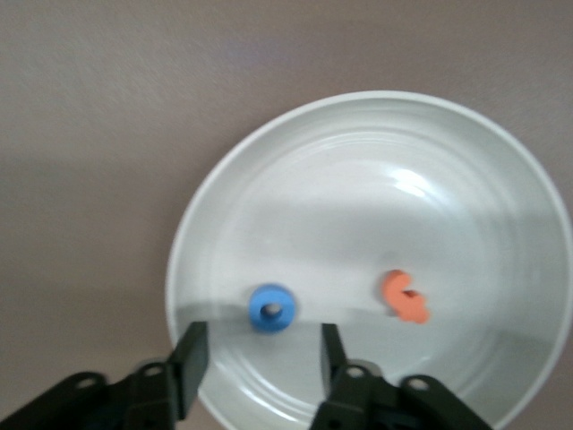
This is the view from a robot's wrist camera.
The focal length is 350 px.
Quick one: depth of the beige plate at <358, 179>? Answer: 7.0 inches or so.
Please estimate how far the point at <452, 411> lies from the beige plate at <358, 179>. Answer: Close to 4.3 inches.
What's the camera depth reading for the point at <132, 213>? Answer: Roughly 7.2 inches from the viewpoint.
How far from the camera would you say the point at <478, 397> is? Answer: I'd say 7.4 inches.
